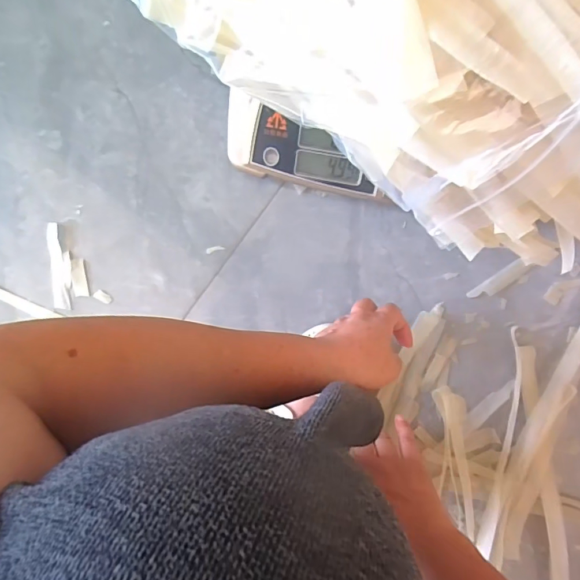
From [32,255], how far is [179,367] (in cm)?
39.2

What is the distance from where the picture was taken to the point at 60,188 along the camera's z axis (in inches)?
20.91

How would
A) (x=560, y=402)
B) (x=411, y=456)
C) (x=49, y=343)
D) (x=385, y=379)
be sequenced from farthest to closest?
(x=560, y=402), (x=411, y=456), (x=385, y=379), (x=49, y=343)

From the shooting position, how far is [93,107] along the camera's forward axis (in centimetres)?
52.8

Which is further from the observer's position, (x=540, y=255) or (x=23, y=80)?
(x=23, y=80)

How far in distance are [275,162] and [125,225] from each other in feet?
0.651

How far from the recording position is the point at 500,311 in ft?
1.624

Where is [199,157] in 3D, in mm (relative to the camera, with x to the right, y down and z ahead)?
(-108, -156, 518)

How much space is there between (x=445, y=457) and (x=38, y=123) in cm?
61.6

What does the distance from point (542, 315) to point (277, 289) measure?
301 millimetres

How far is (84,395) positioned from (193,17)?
26.6 cm

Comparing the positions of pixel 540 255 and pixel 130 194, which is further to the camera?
pixel 130 194

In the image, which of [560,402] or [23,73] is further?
[23,73]

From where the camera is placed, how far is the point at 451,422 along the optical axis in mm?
484

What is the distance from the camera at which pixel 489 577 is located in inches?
12.28

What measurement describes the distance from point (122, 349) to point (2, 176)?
1.449 ft

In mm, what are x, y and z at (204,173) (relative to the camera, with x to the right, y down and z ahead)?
(-101, -139, 518)

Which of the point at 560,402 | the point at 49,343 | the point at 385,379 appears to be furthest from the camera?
the point at 560,402

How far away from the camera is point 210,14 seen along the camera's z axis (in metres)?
0.300

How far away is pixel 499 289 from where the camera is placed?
0.492 metres

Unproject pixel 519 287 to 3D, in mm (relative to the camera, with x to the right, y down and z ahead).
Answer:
(259, -2, 494)

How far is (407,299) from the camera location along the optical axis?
50.4 cm

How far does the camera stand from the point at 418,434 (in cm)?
50.0
